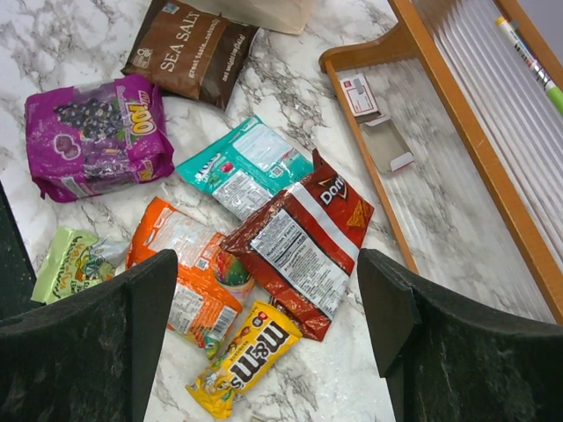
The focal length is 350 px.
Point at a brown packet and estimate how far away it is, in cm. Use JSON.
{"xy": [192, 52], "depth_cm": 47.9}
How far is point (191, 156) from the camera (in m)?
0.469
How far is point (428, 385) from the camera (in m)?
0.082
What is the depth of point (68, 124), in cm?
40.6
